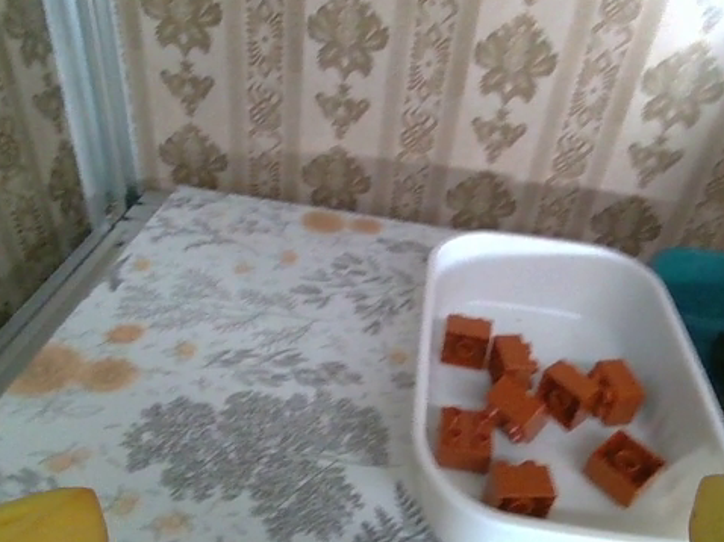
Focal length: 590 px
1. Okay, the spot at pixel column 274, row 507 versus the spot at pixel column 476, row 109: which one's closer to the camera?
[A] the spot at pixel column 476, row 109 [B] the spot at pixel column 274, row 507
[B]
2. When you look at this photo, can you tell me which of the two, the spot at pixel column 473, row 442 or the spot at pixel column 46, row 111, is positioned farther away from the camera that took it?
[A] the spot at pixel column 473, row 442 [B] the spot at pixel column 46, row 111
[B]
3. Any idea how far the spot at pixel column 464, row 303 is from the spot at pixel column 500, row 250?
[A] 5.1 cm [B] 10.2 cm
[A]
